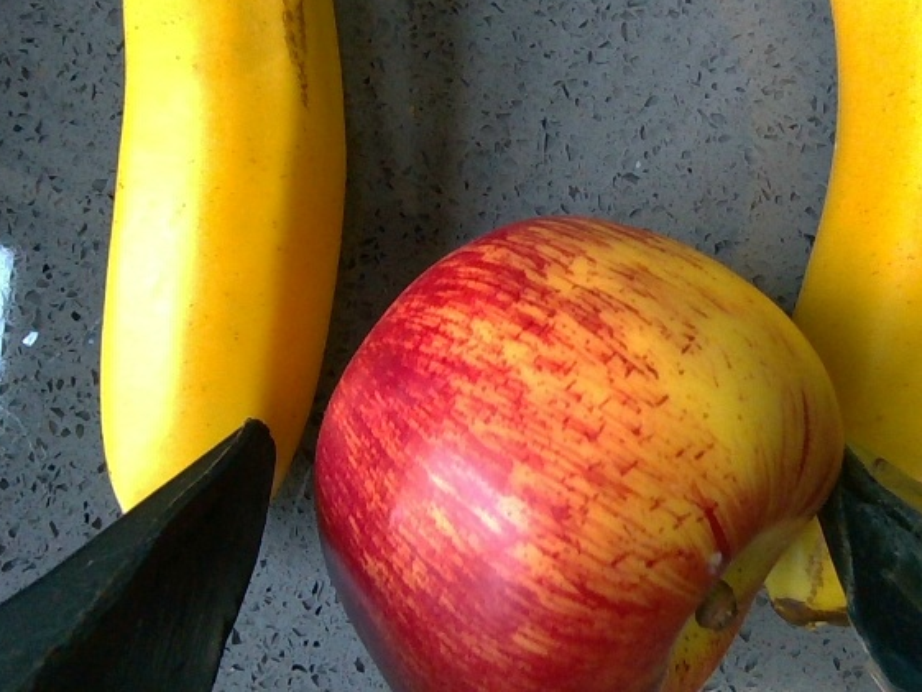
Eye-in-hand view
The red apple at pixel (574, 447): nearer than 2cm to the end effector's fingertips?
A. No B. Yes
A
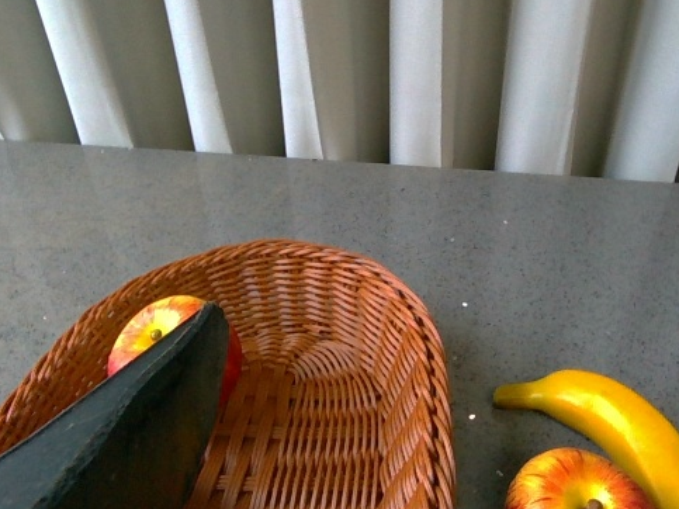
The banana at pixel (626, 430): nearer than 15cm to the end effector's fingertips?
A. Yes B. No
B
